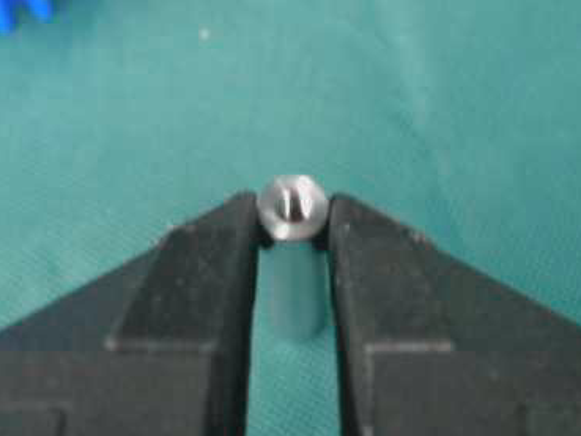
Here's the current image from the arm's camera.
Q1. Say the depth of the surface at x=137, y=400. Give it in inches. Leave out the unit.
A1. 3.5

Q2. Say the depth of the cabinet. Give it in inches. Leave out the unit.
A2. not in the image

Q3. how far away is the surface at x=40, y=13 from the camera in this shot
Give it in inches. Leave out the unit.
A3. 9.2

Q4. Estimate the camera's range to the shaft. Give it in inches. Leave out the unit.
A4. 5.8

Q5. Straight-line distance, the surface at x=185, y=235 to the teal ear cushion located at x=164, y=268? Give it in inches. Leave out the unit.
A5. teal ear cushion not found

